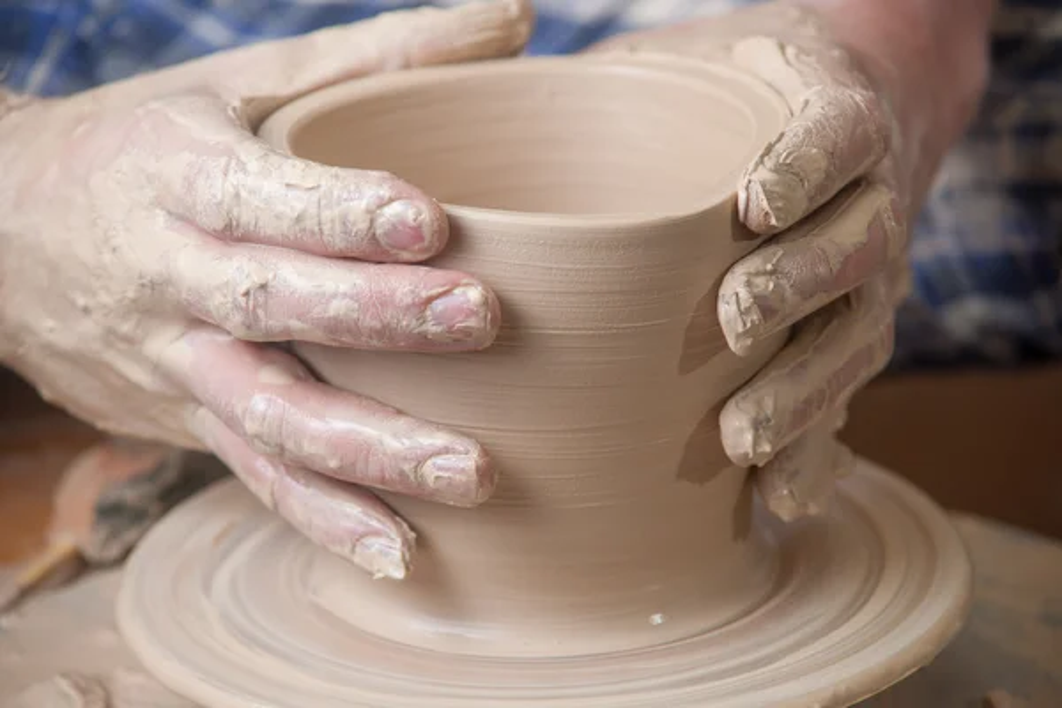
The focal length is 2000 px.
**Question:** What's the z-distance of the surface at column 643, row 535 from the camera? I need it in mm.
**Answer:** Depth: 476 millimeters.

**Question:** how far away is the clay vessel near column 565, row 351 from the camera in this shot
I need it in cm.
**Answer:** Depth: 44.9 centimeters.

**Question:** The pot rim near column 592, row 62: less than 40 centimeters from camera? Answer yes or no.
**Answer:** no

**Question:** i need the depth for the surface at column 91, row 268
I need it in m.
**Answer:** 0.529 meters from the camera.

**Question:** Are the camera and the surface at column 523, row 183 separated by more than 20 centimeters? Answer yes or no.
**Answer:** yes

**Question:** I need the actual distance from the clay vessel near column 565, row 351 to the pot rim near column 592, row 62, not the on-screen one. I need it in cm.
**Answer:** Approximately 13.5 centimeters.

